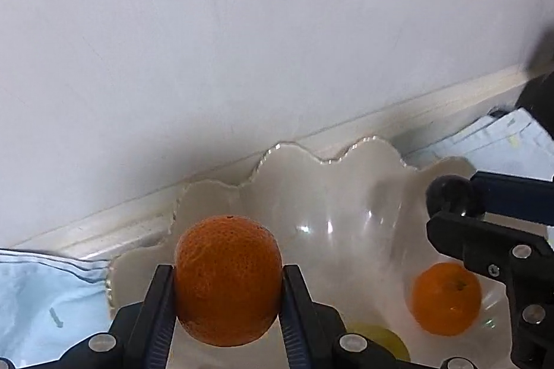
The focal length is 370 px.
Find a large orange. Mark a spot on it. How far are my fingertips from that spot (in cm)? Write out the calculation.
Where the fingertips would meet: at (226, 276), depth ≈ 13.1 cm
Large orange: at (228, 280), depth ≈ 10.2 cm
Ahead = object depth - fingertip depth = 10.2 - 13.1 = -2.9 cm
Right of the fingertips ≈ 0.1 cm
Down from the fingertips ≈ -0.6 cm
Total distance = √(ahead² + right² + down²) = √((-2.9)² + 0.1² + (-0.6)²) = 3.0 cm
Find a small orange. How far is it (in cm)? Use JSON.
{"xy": [446, 298], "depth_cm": 17.7}
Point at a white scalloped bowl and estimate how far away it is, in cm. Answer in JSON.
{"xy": [326, 188], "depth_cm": 23.1}
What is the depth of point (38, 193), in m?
0.190
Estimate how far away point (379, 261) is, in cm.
22.6
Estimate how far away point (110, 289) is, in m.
0.173
